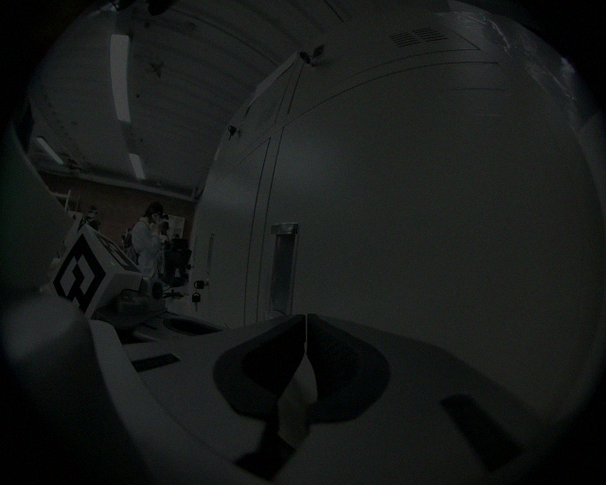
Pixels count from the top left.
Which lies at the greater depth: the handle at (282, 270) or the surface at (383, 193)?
Between the handle at (282, 270) and the surface at (383, 193), the object deeper in the scene is the handle at (282, 270).
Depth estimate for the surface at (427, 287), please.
From where the picture was taken, the surface at (427, 287) is about 6.0 centimeters away.
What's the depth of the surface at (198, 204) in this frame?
In camera coordinates, the surface at (198, 204) has a depth of 392.7 centimeters.
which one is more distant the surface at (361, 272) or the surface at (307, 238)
Measured from the camera, the farther of the surface at (361, 272) and the surface at (307, 238) is the surface at (307, 238).
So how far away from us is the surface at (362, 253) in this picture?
Relative to the camera, the surface at (362, 253) sits at a depth of 8.8 centimeters.
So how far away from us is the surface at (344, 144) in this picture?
The camera sees the surface at (344, 144) at a depth of 10.6 centimeters.
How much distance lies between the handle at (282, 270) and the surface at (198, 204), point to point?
The surface at (198, 204) lies at a distance from the handle at (282, 270) of about 526.6 centimeters.
